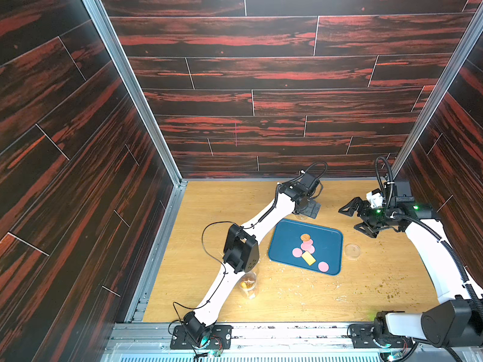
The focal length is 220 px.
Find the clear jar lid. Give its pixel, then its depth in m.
(353, 251), 0.956 m
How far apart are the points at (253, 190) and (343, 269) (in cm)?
58.7
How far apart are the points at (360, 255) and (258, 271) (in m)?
0.436
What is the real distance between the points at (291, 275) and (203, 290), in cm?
34.7
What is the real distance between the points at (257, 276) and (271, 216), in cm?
36.9
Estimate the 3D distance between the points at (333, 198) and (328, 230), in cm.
19.3
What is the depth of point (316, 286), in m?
0.867
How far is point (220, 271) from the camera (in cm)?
64.4
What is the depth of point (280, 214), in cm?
65.5
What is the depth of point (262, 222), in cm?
62.2
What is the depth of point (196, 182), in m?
1.215
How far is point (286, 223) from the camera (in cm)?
104.4
